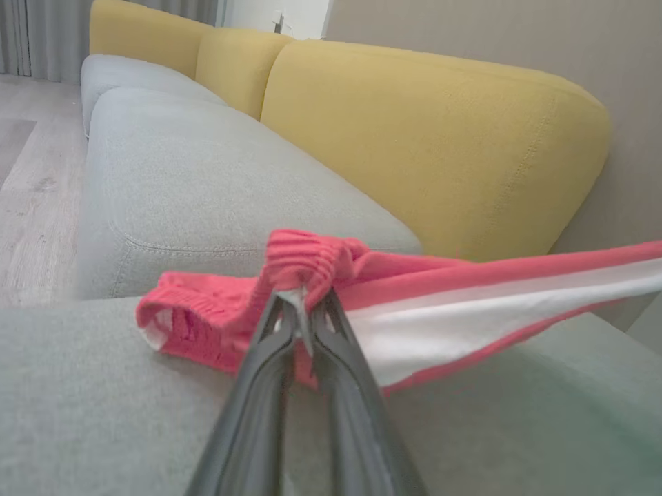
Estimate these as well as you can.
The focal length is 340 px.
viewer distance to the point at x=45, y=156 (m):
1.25
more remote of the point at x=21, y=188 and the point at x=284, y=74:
point at x=284, y=74
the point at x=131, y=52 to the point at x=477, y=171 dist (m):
2.41
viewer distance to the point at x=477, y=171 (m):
0.65
